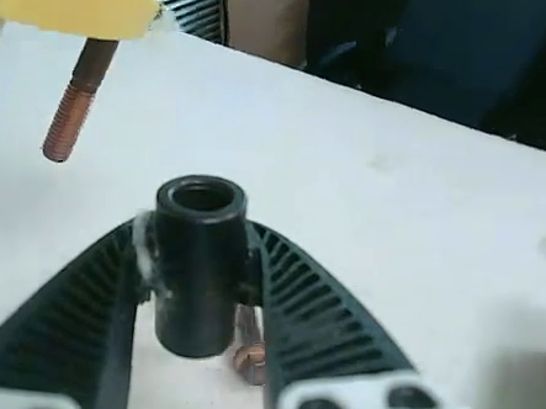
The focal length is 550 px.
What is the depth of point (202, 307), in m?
0.118
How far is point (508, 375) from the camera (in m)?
0.247
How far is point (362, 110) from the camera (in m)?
0.444
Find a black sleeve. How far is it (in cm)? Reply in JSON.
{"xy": [197, 261], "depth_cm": 11.4}
